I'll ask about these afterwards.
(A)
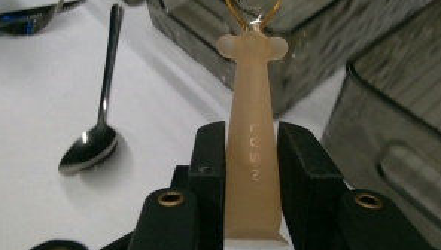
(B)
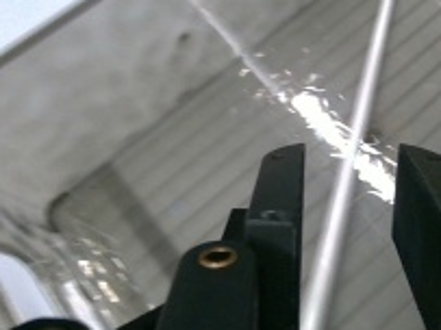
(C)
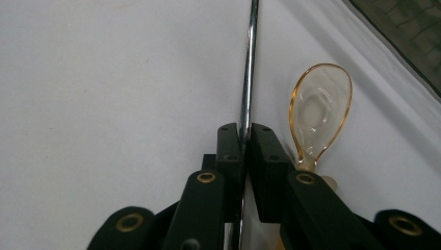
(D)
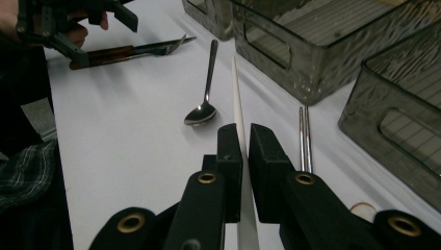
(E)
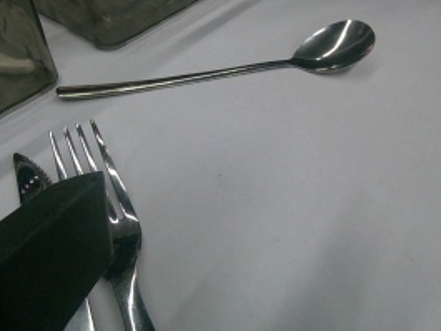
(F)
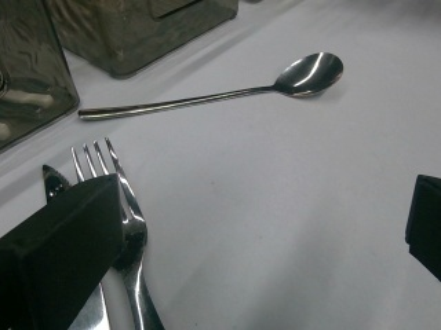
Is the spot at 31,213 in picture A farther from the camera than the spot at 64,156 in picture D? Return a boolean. false
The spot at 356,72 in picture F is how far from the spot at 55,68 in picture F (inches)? 8.7
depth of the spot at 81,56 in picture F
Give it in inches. 8.9
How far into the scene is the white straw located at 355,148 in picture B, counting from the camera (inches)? 7.7
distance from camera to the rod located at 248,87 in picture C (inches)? 4.6
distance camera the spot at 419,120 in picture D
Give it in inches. 5.9
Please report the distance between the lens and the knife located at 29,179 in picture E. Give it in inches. 6.3
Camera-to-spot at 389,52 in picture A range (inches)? 6.6
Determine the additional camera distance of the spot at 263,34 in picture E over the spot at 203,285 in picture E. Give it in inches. 4.1
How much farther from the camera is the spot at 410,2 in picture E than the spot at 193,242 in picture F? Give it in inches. 5.6
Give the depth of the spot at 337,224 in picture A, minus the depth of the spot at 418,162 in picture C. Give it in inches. -1.7
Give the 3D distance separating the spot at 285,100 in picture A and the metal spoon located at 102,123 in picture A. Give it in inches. 5.0
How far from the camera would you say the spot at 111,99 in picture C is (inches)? 4.5
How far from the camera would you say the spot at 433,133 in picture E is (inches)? 7.6
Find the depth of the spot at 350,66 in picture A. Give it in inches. 5.5
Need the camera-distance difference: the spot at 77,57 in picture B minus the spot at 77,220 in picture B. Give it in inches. -1.7
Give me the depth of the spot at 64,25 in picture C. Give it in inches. 5.0
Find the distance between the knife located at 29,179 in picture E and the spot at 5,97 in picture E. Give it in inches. 1.9
